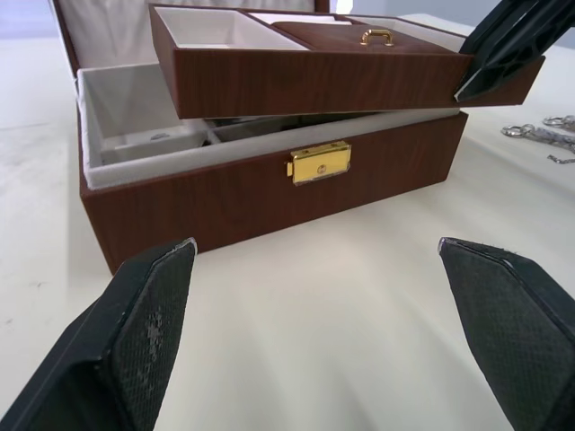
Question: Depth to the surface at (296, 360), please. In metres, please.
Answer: 0.143 metres, roughly.

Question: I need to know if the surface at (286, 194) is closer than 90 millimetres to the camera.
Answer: no

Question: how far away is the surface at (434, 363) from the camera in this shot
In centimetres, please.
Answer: 14.3 centimetres.

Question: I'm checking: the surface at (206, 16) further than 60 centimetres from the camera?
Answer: no

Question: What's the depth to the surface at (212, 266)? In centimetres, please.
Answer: I'd estimate 18.4 centimetres.

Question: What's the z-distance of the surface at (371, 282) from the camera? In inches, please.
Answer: The surface at (371, 282) sits about 7.0 inches away.

